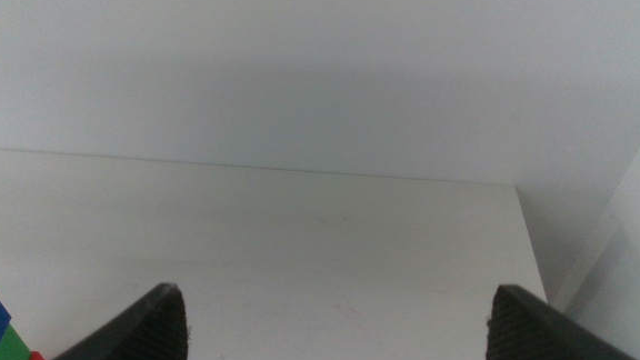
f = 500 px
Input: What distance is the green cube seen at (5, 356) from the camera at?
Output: 41.7 centimeters from the camera.
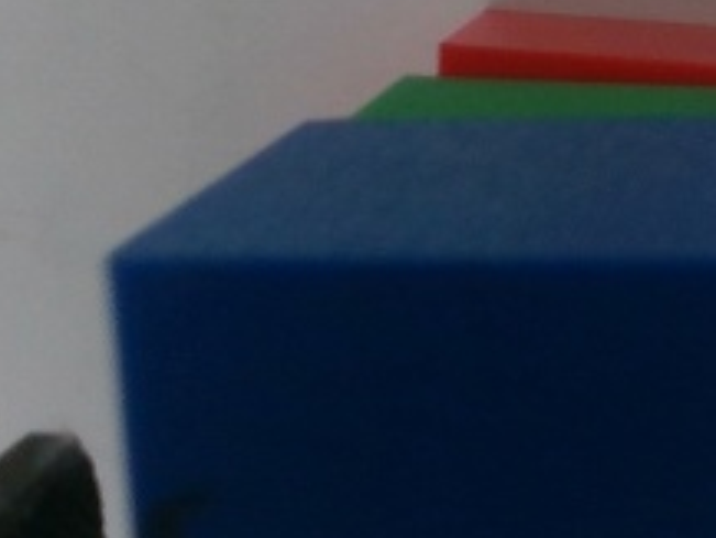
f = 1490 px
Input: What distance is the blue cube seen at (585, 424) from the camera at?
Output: 10.1 centimeters from the camera.
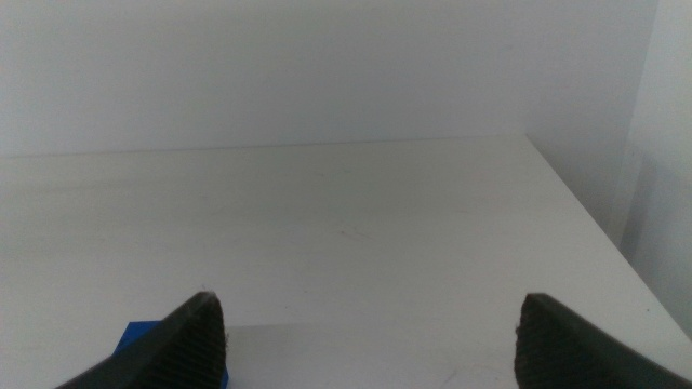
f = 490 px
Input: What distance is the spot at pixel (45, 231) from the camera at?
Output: 49.5 centimeters from the camera.
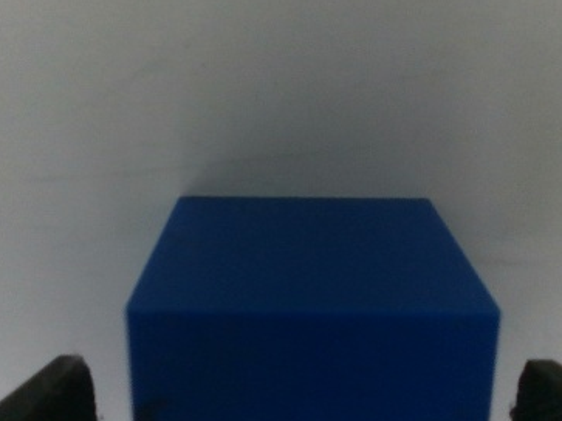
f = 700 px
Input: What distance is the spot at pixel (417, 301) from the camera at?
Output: 11.2 centimeters from the camera.
